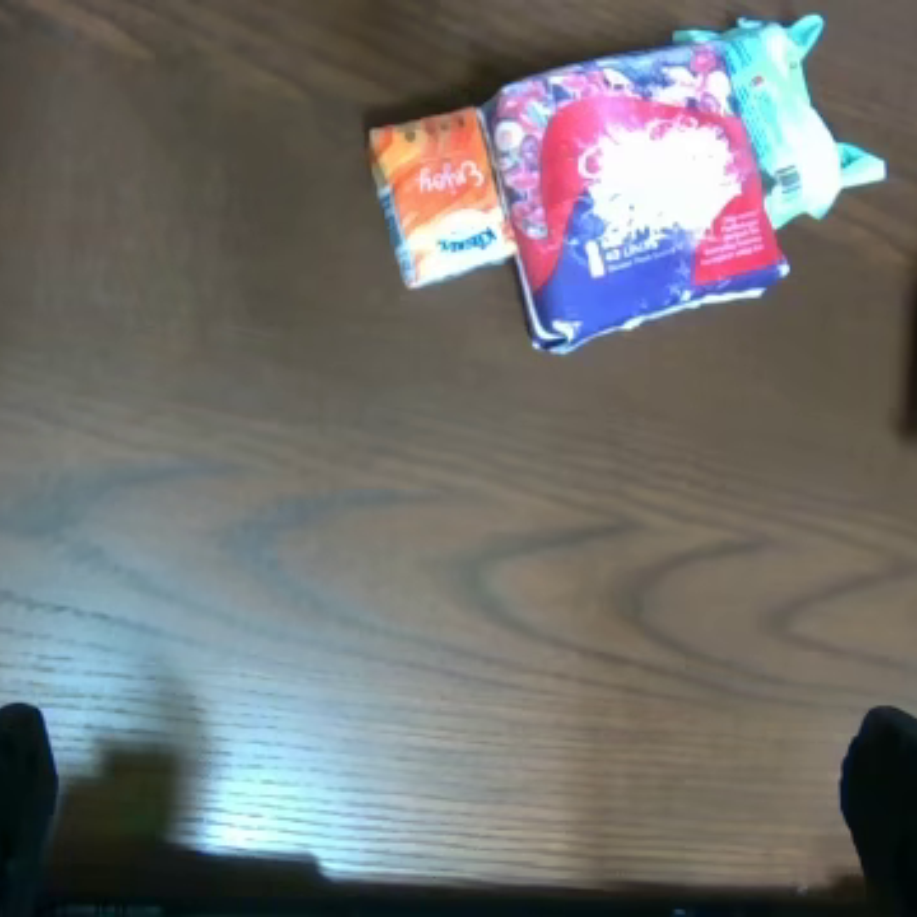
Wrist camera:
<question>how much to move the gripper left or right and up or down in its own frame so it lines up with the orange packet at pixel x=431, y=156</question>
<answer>Shift 0.7 centimeters left and 3.0 centimeters up.</answer>
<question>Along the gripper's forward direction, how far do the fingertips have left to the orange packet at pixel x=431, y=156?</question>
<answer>33.8 centimeters in the pointing direction.</answer>
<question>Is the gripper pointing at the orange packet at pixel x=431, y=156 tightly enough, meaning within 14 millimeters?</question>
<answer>Nope</answer>
